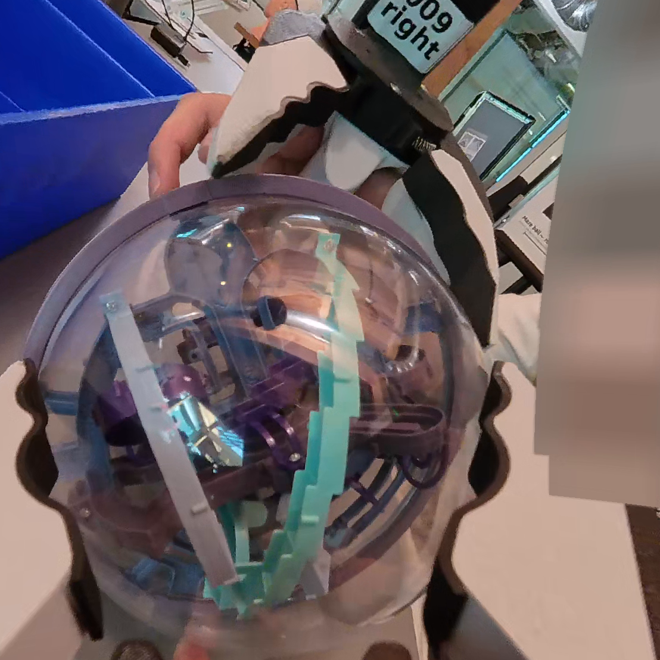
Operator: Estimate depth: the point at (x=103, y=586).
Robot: 11.9 cm
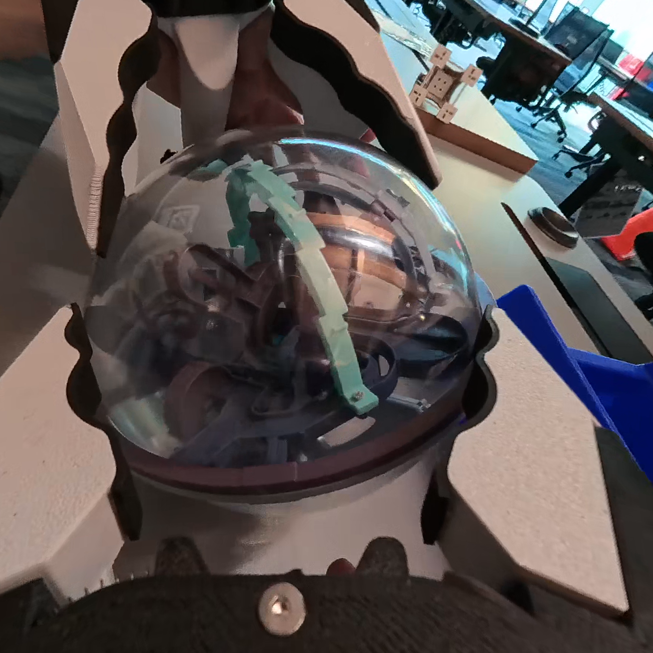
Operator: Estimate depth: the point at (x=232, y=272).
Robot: 11.5 cm
